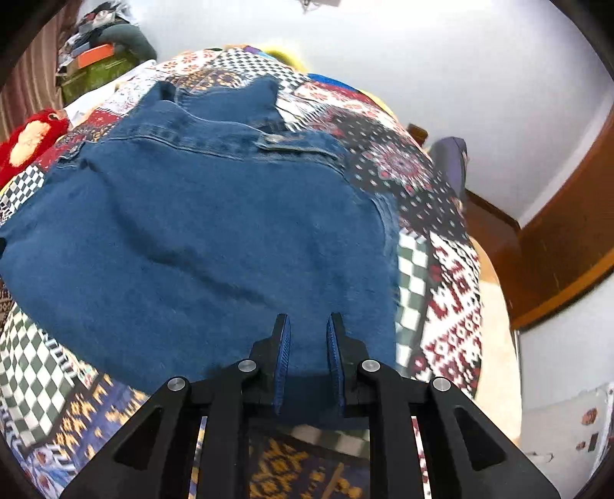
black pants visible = No
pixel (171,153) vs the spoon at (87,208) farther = Not in frame
